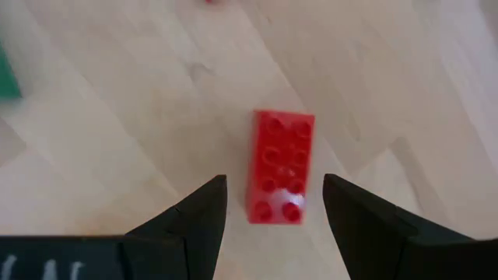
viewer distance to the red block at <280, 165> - 12cm
